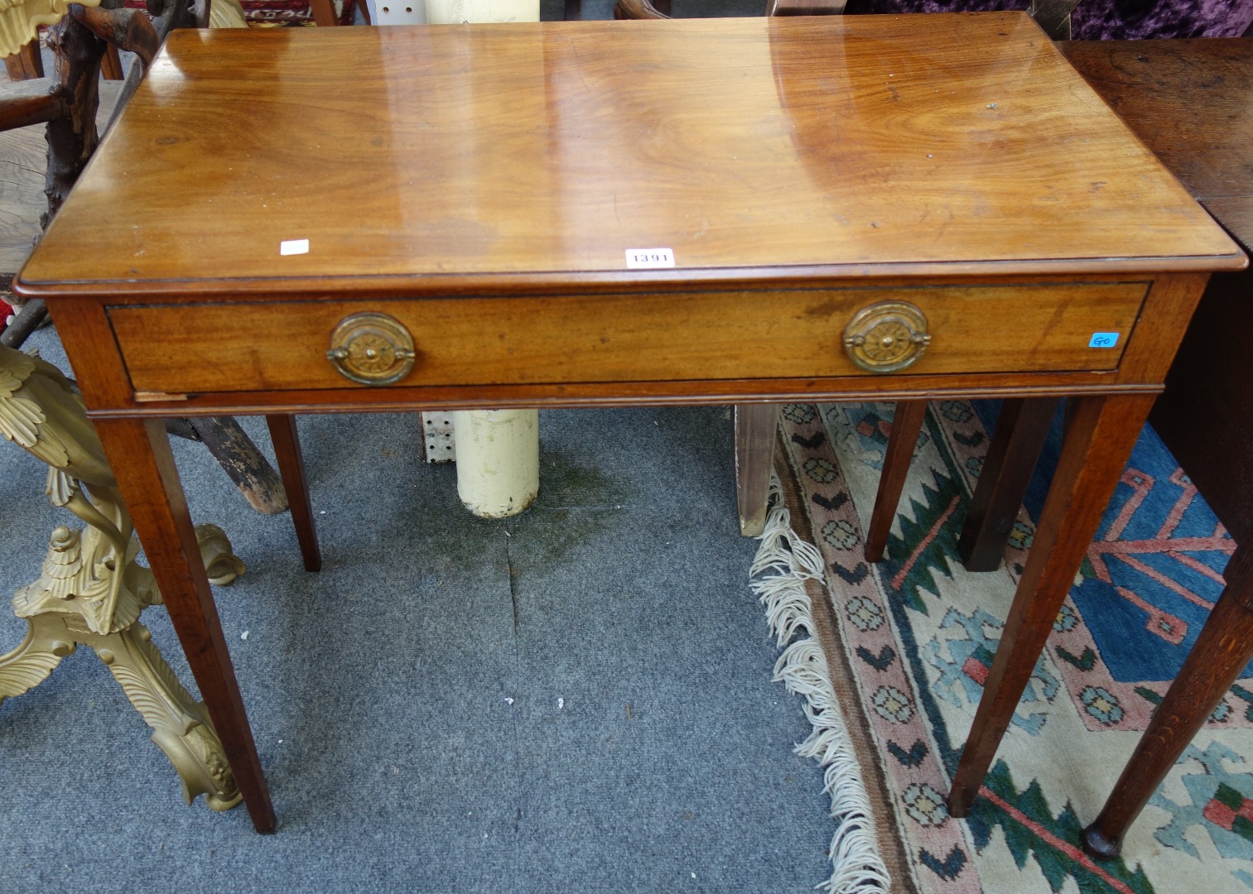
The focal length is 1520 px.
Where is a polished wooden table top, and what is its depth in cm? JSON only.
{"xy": [617, 161], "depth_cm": 114.2}
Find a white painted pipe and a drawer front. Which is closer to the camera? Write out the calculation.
White painted pipe: pixel (498, 459), depth ≈ 168.1 cm
Drawer front: pixel (620, 334), depth ≈ 107.8 cm
Comparison: 107.8 < 168.1
Closer to the camera: drawer front
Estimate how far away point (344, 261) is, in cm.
103.9
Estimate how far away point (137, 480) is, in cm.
112.4
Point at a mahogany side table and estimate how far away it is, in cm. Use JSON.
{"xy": [620, 249], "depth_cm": 105.4}
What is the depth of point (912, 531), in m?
1.740
